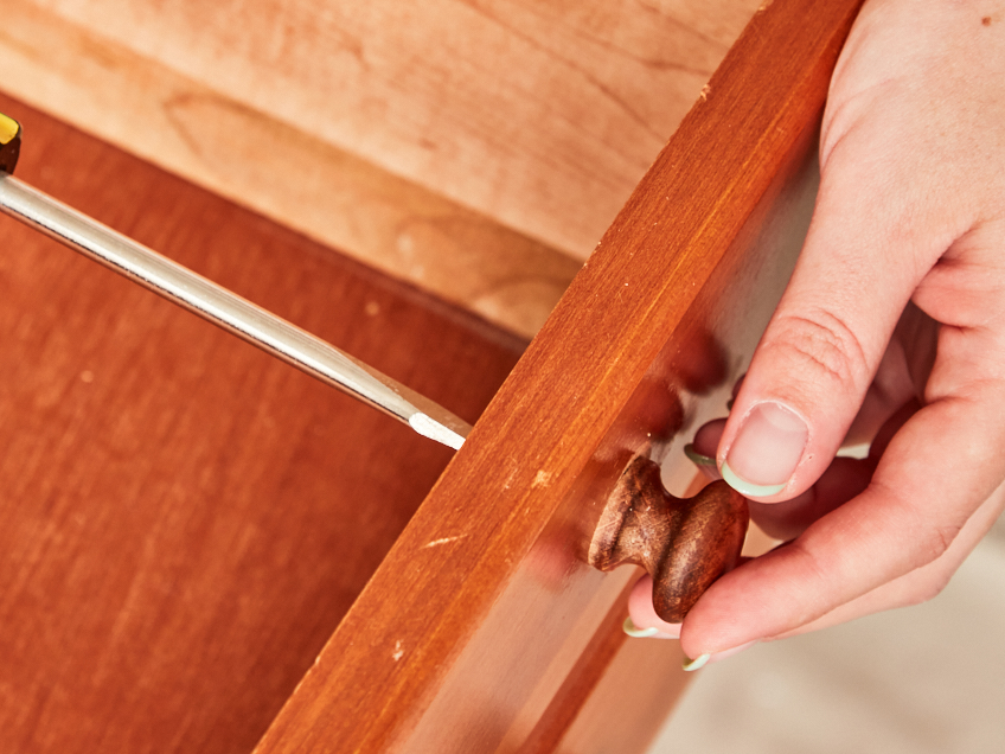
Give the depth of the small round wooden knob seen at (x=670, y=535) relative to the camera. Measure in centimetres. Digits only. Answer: 41.7
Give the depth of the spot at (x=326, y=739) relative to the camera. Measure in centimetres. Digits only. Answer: 36.9
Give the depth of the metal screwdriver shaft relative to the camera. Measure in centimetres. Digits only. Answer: 44.6
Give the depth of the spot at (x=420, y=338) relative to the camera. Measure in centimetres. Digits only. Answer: 59.0
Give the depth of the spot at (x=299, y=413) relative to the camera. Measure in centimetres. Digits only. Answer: 57.2
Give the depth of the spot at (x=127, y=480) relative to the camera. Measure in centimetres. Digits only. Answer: 55.6
